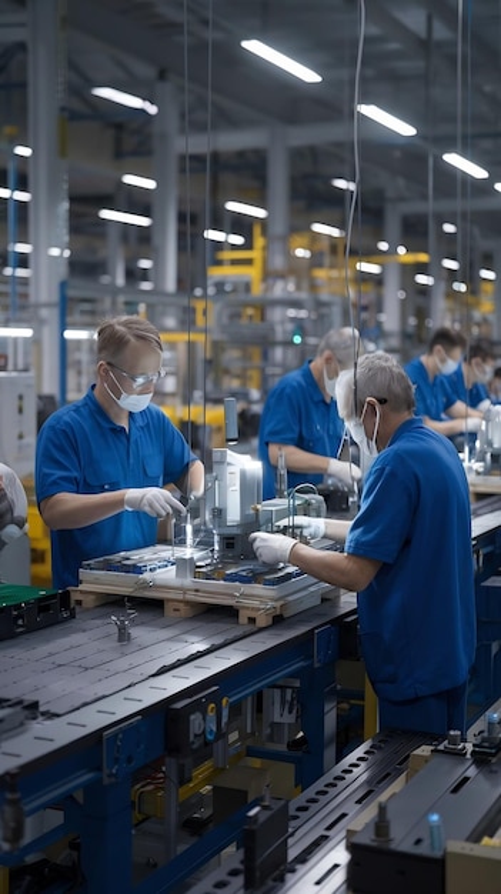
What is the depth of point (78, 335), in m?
8.012
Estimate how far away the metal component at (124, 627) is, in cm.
277.1
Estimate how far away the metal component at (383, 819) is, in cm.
169.9
